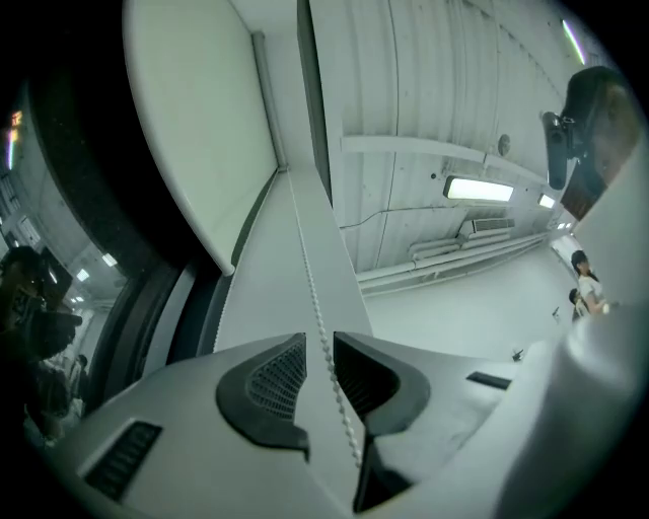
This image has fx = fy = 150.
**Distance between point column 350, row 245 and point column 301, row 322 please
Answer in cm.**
I get 174.8 centimetres.

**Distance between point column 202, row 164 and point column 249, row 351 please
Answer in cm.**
I get 28.7 centimetres.

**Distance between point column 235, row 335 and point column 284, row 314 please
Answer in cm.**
I get 8.4 centimetres.

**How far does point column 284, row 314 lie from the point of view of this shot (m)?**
I'd estimate 0.224 metres.

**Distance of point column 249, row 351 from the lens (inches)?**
2.9 inches or so.

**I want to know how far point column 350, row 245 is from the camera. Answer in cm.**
Somewhere near 190.5 centimetres.

